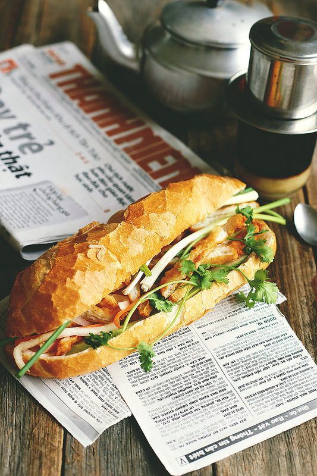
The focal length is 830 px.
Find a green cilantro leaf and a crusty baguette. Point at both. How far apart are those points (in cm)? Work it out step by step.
Green cilantro leaf: pixel (259, 290), depth ≈ 64.8 cm
Crusty baguette: pixel (144, 326), depth ≈ 61.9 cm
Offset in the image plane ≈ 9.3 cm
Depth offset = 64.8 - 61.9 = 2.9 cm
Distance = sqrt(offset in the image plane^2 + depth offset^2) = sqrt(9.3^2 + 2.9^2) = 9.7 cm
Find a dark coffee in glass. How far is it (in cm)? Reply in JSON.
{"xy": [273, 160], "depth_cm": 73.9}
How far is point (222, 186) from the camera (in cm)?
68.5
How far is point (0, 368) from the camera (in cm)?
62.3
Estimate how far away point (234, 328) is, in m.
0.662
